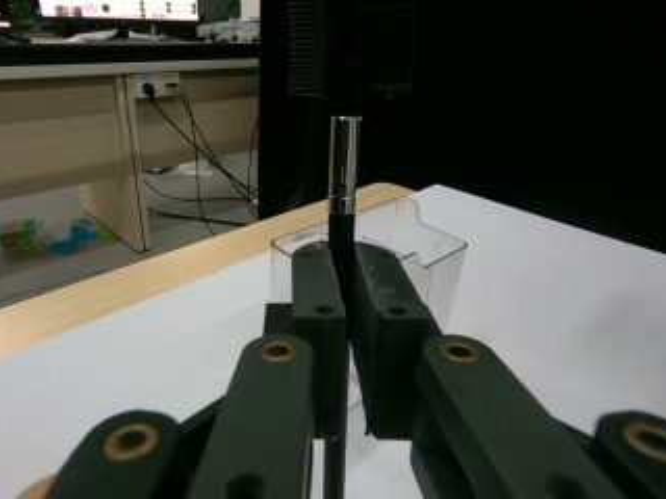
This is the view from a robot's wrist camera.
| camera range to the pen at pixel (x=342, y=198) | 10.2cm. |
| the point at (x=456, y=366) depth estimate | 6.8cm. |
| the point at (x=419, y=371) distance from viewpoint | 7.3cm. |
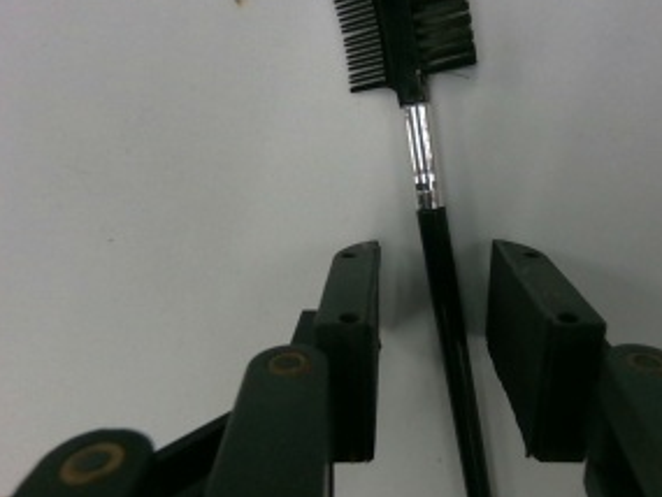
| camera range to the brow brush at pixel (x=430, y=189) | 10.1cm. |
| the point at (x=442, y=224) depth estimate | 10.3cm. |
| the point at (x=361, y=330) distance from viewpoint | 7.0cm. |
